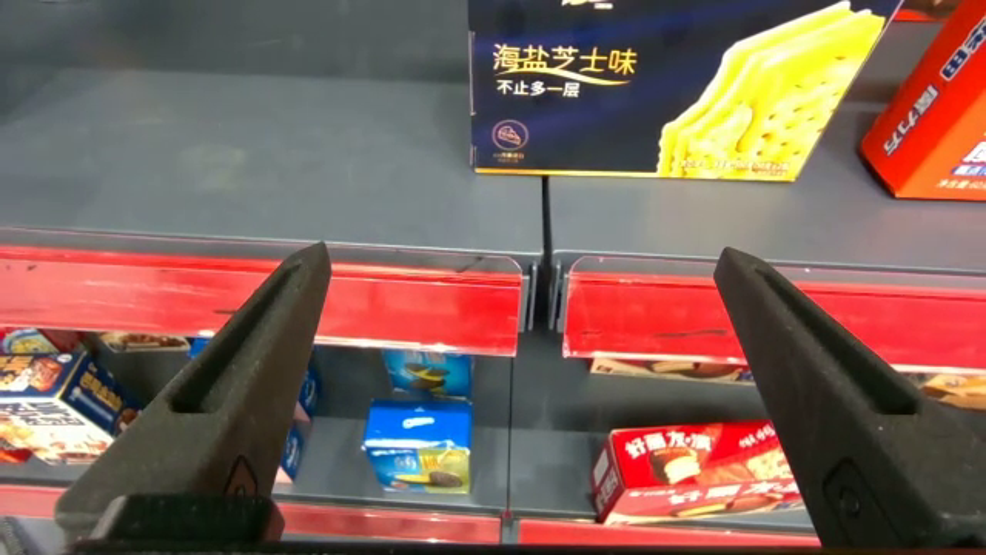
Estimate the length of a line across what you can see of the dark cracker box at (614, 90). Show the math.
True span ≈ 16.0 cm
Edge pixels: (470, 90), (848, 90)
Apparent span = 848 - 470 = 378 px
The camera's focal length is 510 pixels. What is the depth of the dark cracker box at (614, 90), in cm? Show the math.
Distance from the camera = focal length · true span / apparent span = 510 · 16.0 / 378 = 21.6 cm
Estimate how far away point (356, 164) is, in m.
0.257
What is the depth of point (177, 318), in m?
0.232
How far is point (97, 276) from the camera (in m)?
0.222
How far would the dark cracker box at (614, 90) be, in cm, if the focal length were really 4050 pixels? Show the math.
Distance from the camera = focal length · true span / apparent span = 4050 · 16.0 / 378 = 171.4 cm
